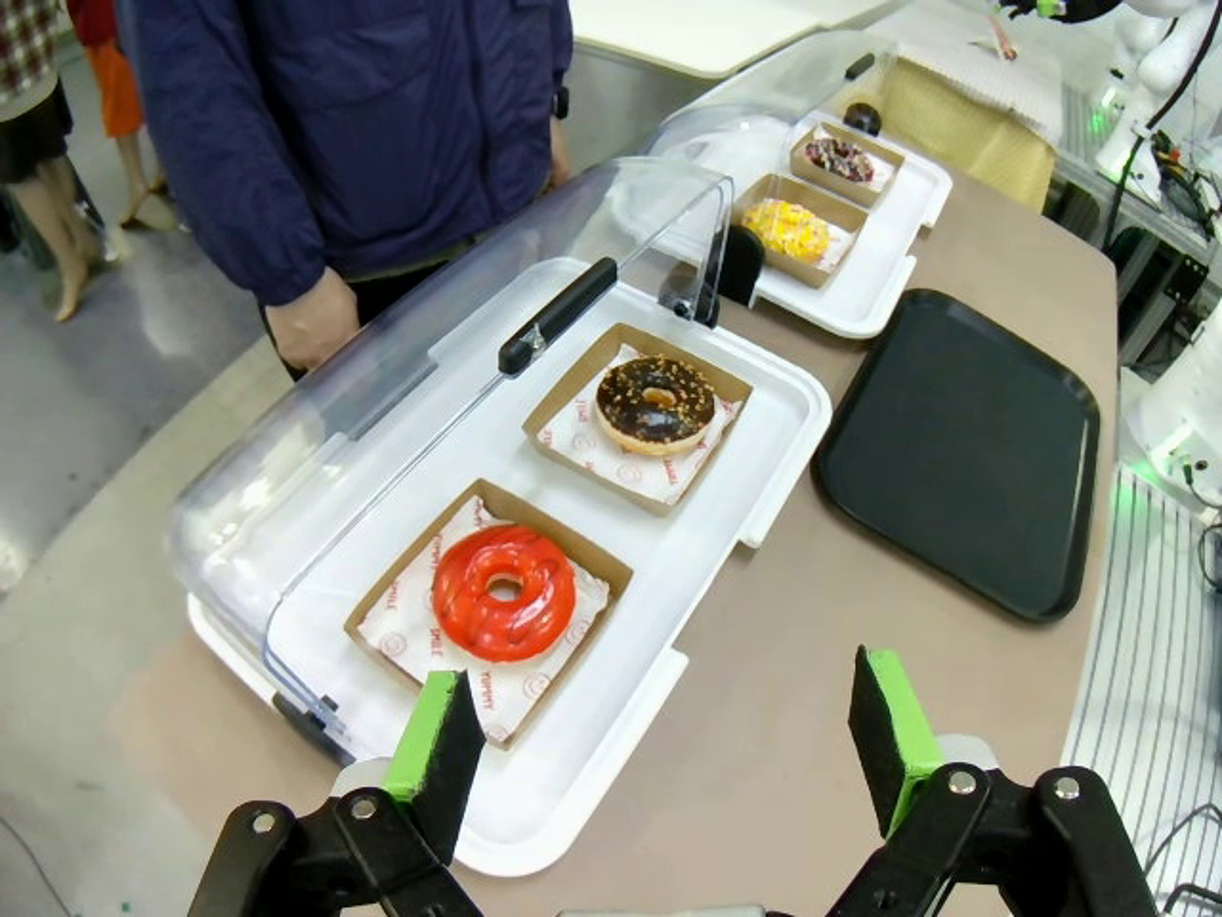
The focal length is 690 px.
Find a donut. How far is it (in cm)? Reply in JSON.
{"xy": [493, 629], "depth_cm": 40.6}
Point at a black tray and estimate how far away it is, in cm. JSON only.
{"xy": [961, 444], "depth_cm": 58.5}
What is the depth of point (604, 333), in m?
0.563
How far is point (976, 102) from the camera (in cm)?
137.1
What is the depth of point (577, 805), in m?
0.362
